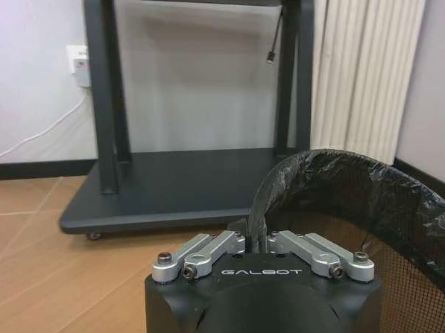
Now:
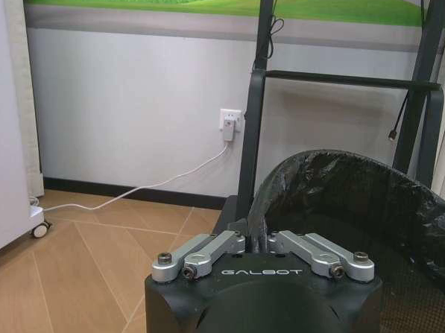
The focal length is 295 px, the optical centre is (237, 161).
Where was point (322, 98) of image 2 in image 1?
[192, 24]
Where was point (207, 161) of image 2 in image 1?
[65, 116]
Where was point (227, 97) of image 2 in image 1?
[72, 28]
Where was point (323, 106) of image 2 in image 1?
[195, 34]
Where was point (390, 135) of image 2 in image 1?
[269, 58]
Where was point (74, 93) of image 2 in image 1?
out of view
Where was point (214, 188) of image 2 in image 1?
[82, 150]
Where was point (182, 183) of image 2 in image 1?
[38, 149]
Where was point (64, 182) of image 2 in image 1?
out of view
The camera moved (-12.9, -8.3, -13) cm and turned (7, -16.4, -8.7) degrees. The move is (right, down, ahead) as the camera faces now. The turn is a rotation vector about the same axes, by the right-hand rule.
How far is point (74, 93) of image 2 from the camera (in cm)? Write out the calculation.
Same point in image 1: out of view, so can't triangulate
Depth by eye ≈ 120.3 cm
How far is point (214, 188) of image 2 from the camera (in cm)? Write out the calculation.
Same point in image 1: (82, 150)
Lens distortion: small
Corrected for the turn = (82, 150) rotated by (-7, 16.4, 8.7) degrees = (178, 170)
Parallax in x = 178 - 214 = -36 px
Pixels from centre = 178 - 237 = -59 px
Depth = (focal length · move right - pixels from centre · move ahead) / parallax = (295 · (-12.9) - (-59) · (-13)) / (-36) = (-3805.5 - 767) / (-36) = -4572.5 / (-36) = 127.0 cm
